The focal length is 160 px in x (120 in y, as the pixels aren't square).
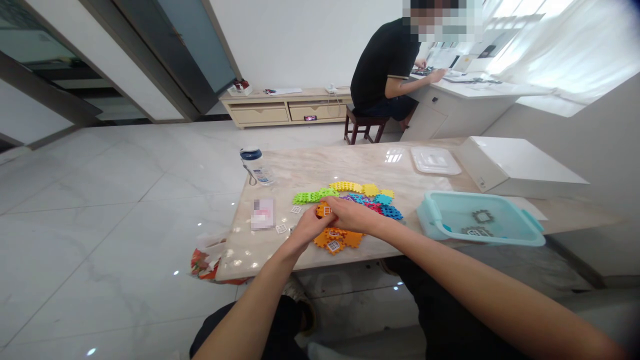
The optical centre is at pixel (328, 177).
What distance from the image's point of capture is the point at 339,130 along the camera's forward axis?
192.5 cm

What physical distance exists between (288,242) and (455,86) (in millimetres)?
1307

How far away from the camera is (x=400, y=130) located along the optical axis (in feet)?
5.29

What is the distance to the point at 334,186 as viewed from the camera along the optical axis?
63.9 cm

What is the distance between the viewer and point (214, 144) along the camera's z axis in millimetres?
1600

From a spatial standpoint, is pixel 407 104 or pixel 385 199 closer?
pixel 385 199

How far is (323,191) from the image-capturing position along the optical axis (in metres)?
0.59

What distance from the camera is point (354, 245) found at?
0.47 meters

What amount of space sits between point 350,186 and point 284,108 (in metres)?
1.59

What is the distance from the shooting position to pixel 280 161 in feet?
2.62

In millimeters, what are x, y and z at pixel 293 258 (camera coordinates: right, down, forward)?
(-67, 204, 301)

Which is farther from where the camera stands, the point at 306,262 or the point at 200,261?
the point at 200,261

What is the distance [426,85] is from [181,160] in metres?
2.08

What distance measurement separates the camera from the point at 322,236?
481 mm

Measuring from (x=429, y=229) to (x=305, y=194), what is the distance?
1.368ft

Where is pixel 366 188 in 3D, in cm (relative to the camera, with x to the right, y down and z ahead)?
(15.2, 6.1, 63.2)

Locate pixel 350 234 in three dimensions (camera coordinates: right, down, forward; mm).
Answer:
(68, 233, 483)

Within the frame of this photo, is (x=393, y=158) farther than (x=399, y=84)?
No

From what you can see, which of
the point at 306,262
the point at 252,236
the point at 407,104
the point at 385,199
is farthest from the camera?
the point at 407,104

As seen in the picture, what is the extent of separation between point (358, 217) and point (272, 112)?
185.7cm

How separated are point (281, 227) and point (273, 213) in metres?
0.09

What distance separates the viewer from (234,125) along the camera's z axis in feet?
6.13

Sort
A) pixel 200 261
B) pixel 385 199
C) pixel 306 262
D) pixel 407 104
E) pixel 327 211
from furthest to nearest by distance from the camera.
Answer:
pixel 407 104, pixel 200 261, pixel 385 199, pixel 306 262, pixel 327 211
